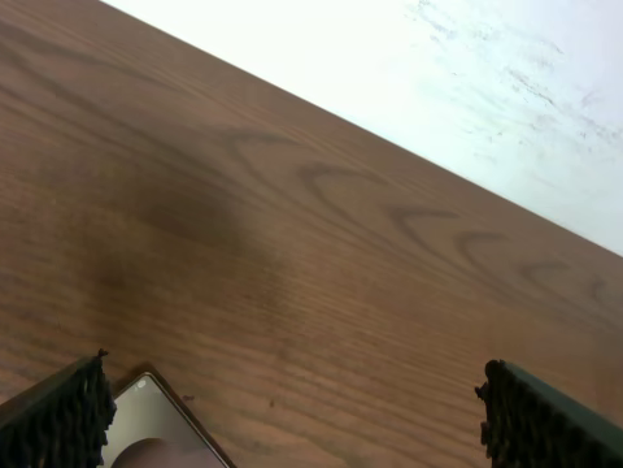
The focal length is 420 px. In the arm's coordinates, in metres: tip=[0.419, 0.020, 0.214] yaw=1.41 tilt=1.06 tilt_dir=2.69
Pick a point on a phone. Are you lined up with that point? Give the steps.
Phone: at (158, 440)
Going straight down, the gripper lands at: (145, 444)
Gap right in the image ≈ 0.008 m
Gap up in the image ≈ 0.002 m
Image right, in the arm's axes = (cos(yaw), sin(yaw)) = (cos(1.41), sin(1.41)) = (0.160, 0.987)
Image up, in the arm's axes = (-sin(yaw), cos(yaw)) = (-0.987, 0.160)
Move = gap right × image right + gap up × image up = 0.008 × (0.160, 0.987) + 0.002 × (-0.987, 0.160) = (-0.001, 0.008) m
New position = tip + move = (0.419, 0.020) + (-0.001, 0.008) = (0.418, 0.028) m
Distance to move = √((-0.001)² + 0.008²) = 0.008 m
Lined up (within 0.02 m)? 0.008 < 0.02, so yes
